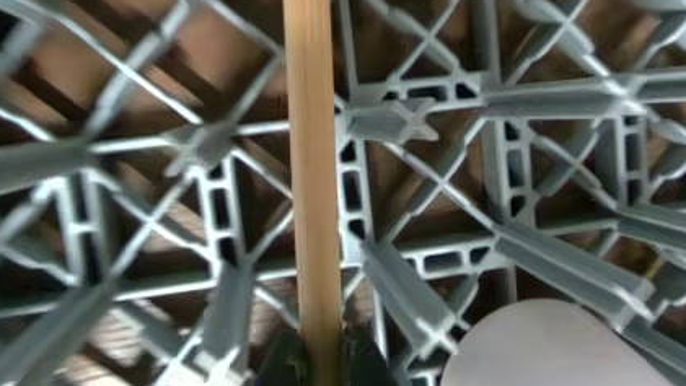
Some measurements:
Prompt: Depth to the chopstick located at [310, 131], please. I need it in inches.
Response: 3 inches

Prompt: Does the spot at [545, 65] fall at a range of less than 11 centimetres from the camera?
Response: No

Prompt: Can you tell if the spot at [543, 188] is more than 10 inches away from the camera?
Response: No

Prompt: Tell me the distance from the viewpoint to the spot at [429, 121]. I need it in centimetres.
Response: 21 centimetres

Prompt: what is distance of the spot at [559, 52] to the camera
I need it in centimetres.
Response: 21 centimetres

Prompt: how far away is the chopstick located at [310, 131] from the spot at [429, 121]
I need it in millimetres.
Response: 132 millimetres

